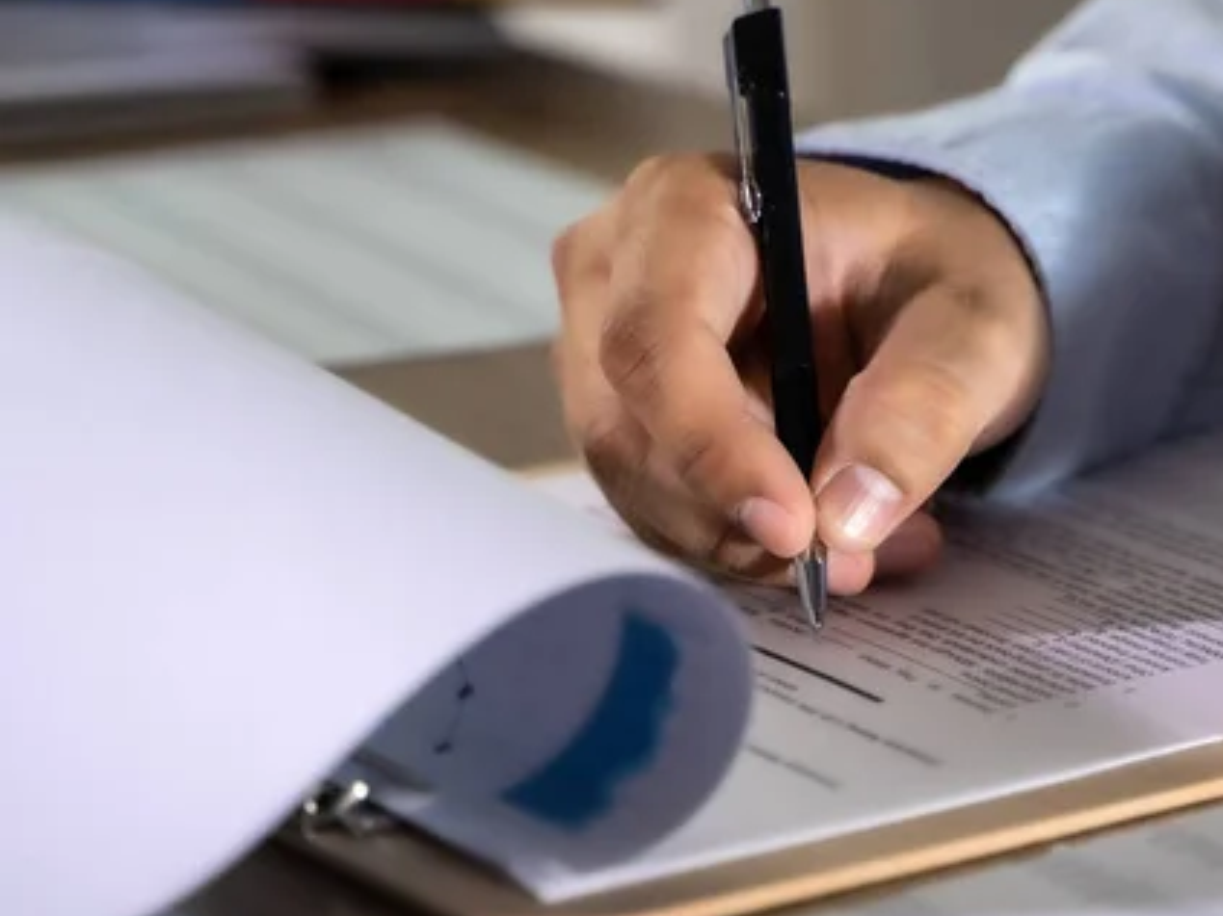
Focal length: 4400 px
Prompt: What's the depth to point (730, 429), in millimeters? Just the number.
Response: 864

Prompt: Let me know the depth of the wooden clipboard at (897, 842). Give it in millimeters. Just the number.
Response: 777

Prompt: Does the camera see the pen clip at (744, 143) from a shorter distance than point (926, 819)? True or false?
Response: False.

Prompt: The wooden clipboard at (897, 842) is how far from point (730, 429), in millimeters? Just the number.
Response: 120

Prompt: Looking at this photo, what's the depth of point (680, 304), in millimeters? Just the number.
Response: 904

Prompt: From this vantage point, how far off is the white document at (1030, 642), in millimeters? Just the number.
Response: 876

